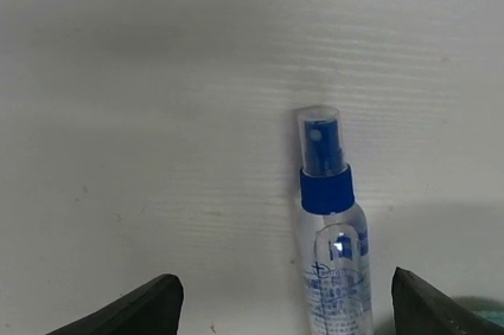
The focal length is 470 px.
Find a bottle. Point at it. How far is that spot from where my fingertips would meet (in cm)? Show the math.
Where the fingertips would meet: at (285, 281), depth ≈ 14.9 cm
Bottle: at (332, 259), depth ≈ 21.0 cm
Forward = object depth - fingertip depth = 21.0 - 14.9 = 6.1 cm
Right of the fingertips ≈ 1.9 cm
Down from the fingertips ≈ -0.2 cm
Total distance = sqrt(forward^2 + right^2 + down^2) = sqrt(6.1^2 + 1.9^2 + (-0.2)^2) = 6.4 cm
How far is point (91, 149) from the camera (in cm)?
19.8
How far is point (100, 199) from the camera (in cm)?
21.0
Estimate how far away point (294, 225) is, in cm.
22.9
